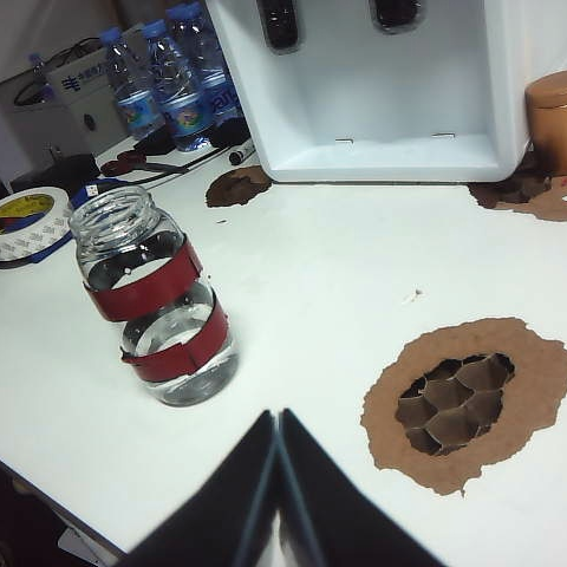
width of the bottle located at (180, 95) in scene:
6.0 centimetres
